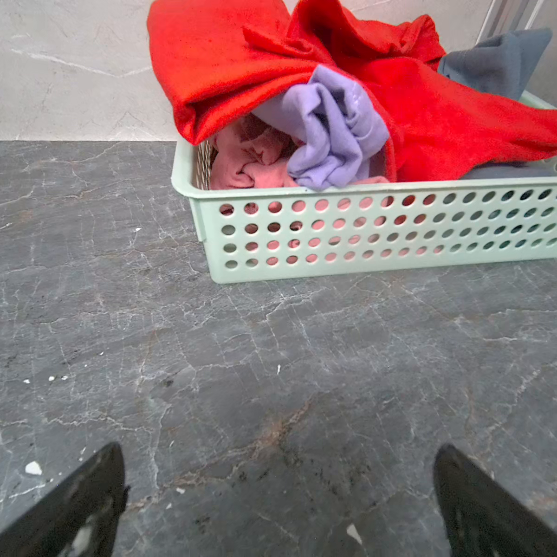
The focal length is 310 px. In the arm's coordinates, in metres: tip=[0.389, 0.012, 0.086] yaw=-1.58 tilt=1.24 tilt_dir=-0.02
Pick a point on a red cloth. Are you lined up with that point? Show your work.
Red cloth: at (231, 53)
Where the gripper would land if it went straight down: (269, 511)
Gap right in the image ≈ -0.030 m
Gap up in the image ≈ 0.169 m
Image right, in the arm's axes = (cos(yaw), sin(yaw)) = (cos(-1.58), sin(-1.58)) = (-0.009, -1.000)
Image up, in the arm's axes = (-sin(yaw), cos(yaw)) = (1.000, -0.009)
Move = gap right · image right + gap up · image up = -0.030 · (-0.009, -1.000) + 0.169 · (1.000, -0.009) = (0.169, 0.028) m
Goal = tip + move = (0.389, 0.012) + (0.169, 0.028) = (0.558, 0.040) m
Length of the move = √(0.169² + 0.028²) = 0.171 m
Lined up (within 0.02 m)? 0.171 ≥ 0.02, so no
